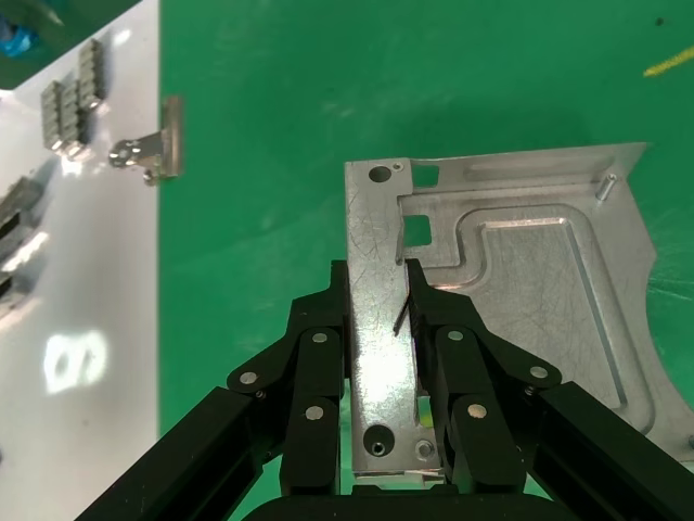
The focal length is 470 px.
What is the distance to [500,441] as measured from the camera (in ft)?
0.29

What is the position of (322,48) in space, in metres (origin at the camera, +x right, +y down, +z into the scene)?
(-0.016, -0.140, 0.313)

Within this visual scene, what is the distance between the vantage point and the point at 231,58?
1.122 ft

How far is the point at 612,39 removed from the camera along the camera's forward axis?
0.24 m

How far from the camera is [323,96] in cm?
29.7

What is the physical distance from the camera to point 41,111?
0.62 m

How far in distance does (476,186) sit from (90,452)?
41.4 cm

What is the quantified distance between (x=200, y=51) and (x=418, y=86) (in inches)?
7.18

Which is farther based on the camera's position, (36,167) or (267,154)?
(36,167)

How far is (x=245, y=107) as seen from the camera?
1.042 feet

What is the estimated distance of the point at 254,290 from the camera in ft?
0.87

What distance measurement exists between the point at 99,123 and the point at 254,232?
39.3 cm

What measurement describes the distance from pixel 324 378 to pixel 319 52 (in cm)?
26.3

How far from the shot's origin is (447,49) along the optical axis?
0.28 meters

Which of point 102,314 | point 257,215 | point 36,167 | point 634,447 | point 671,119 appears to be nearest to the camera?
point 634,447

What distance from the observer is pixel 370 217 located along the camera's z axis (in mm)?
165

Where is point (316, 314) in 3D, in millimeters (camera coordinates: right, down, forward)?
(-9, 15, 133)

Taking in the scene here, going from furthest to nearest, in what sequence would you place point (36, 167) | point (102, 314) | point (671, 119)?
point (36, 167)
point (102, 314)
point (671, 119)

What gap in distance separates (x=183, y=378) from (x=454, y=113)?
21.0cm

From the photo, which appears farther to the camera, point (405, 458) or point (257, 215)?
point (257, 215)

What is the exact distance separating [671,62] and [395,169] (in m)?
0.16

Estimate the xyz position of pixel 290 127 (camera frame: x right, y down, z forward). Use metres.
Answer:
(-0.036, -0.083, 0.297)

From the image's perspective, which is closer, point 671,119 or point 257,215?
point 671,119
